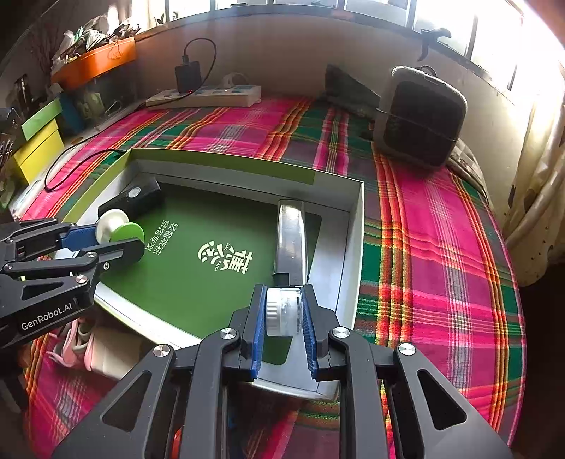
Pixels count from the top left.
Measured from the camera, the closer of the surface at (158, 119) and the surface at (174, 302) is the surface at (174, 302).
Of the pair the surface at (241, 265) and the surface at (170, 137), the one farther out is the surface at (170, 137).
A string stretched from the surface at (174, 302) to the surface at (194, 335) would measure 3 cm.
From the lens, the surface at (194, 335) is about 12 cm away.
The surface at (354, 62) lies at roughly 30 cm from the camera.
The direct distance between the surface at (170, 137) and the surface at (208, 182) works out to 15 cm.
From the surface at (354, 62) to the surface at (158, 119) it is 39 cm.
